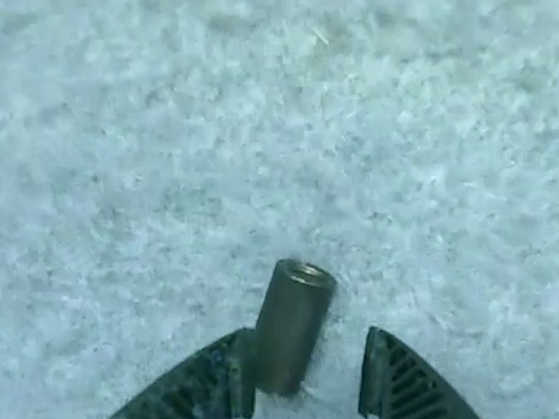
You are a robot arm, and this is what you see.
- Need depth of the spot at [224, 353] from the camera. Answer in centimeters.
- 10.1 centimeters.
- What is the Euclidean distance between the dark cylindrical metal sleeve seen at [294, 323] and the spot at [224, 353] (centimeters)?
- 4.7 centimeters.
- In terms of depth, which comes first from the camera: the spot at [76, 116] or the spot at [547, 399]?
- The spot at [547, 399].
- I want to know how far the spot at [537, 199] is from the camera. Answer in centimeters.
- 14.2 centimeters.
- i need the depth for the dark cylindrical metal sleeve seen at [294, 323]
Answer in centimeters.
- 14.6 centimeters.
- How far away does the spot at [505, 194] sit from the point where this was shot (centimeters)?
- 14.4 centimeters.
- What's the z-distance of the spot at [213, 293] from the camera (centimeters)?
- 16.6 centimeters.
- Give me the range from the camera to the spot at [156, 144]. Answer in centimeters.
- 16.5 centimeters.
